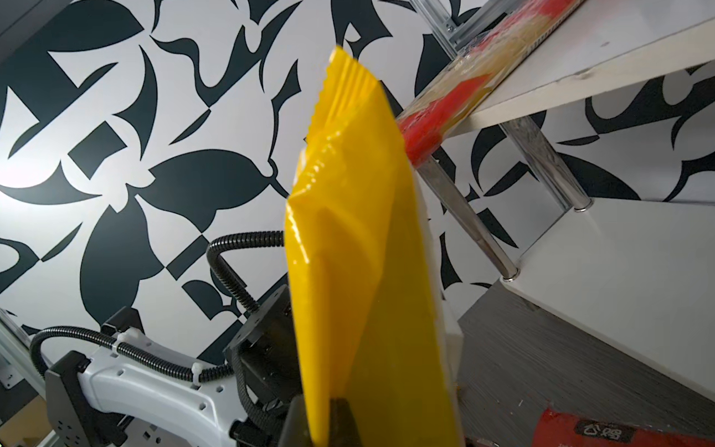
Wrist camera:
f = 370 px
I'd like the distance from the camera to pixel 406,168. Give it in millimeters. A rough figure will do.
approx. 99 mm

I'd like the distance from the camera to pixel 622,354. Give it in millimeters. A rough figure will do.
approx. 490 mm

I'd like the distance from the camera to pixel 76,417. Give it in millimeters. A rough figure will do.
approx. 355 mm

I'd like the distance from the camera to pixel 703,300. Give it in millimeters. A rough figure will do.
approx. 396 mm

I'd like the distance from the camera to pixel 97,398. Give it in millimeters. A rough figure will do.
approx. 352 mm

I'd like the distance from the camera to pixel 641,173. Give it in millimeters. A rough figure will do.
approx. 672 mm

